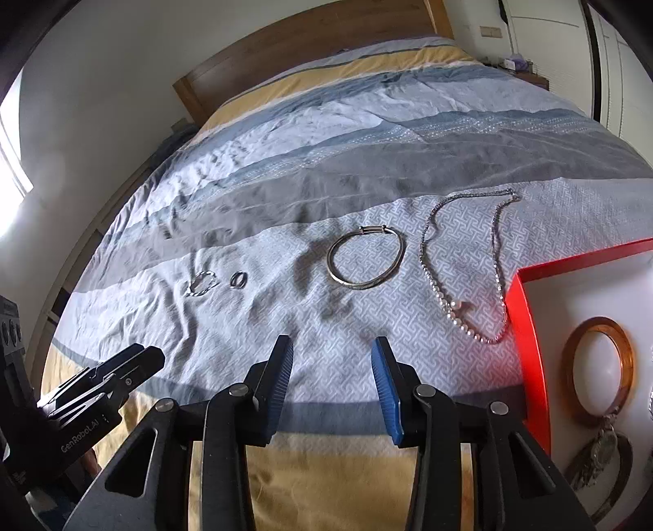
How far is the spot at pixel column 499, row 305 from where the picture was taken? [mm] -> 144 mm.
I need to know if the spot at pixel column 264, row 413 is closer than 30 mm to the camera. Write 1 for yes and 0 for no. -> 0
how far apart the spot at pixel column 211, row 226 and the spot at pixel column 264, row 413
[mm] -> 345 mm.
